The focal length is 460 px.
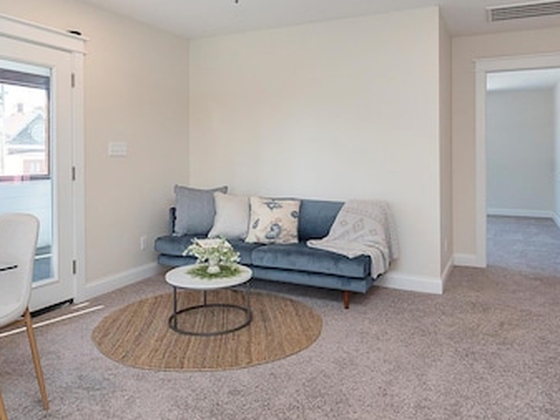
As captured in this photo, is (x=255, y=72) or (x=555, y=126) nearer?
(x=255, y=72)

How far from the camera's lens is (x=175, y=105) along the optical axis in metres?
4.89

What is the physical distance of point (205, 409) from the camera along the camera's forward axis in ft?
7.69

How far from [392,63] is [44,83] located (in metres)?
3.02

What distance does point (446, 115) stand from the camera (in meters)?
4.56

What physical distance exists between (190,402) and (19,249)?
1.14 m

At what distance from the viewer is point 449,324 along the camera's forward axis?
3.49 metres

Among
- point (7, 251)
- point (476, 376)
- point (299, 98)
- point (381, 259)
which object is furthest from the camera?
point (299, 98)

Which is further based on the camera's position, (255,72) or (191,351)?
(255,72)

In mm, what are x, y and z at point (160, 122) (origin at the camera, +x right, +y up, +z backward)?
(-1262, 935, -4674)

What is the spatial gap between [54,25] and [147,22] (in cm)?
104

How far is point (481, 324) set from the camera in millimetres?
3493

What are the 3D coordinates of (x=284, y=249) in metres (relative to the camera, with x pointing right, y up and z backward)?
(0.03, -0.31, -3.85)

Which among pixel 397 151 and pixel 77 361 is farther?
pixel 397 151

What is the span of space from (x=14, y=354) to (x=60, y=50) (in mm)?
2276

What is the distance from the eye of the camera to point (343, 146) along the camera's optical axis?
447 centimetres

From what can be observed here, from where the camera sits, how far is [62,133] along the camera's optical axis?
3.62m

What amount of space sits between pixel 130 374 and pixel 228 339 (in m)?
0.69

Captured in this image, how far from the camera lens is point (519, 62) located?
4791 mm

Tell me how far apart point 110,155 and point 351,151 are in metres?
2.27

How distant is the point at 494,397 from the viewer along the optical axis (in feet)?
8.19

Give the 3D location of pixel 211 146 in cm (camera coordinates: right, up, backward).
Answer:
(-77, 73, -507)

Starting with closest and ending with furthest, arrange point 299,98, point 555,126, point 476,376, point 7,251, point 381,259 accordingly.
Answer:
point 7,251, point 476,376, point 381,259, point 299,98, point 555,126
